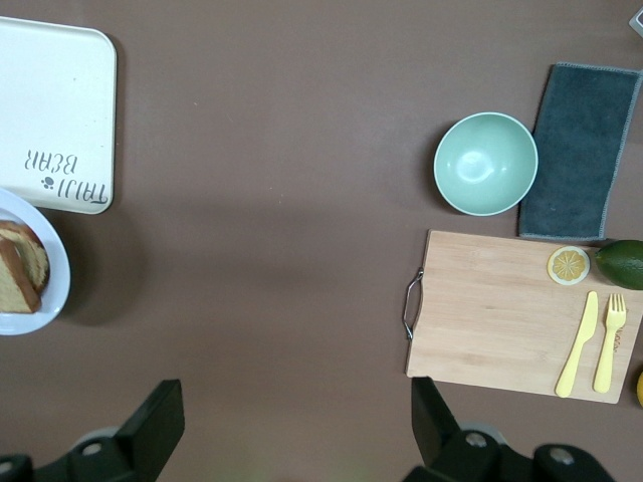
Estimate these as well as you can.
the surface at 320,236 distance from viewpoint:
23.2 in
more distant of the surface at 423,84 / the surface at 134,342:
the surface at 134,342
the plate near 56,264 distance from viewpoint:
21.9 in
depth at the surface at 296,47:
21.3 in
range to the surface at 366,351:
24.3 in
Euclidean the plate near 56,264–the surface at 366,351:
18.8 in
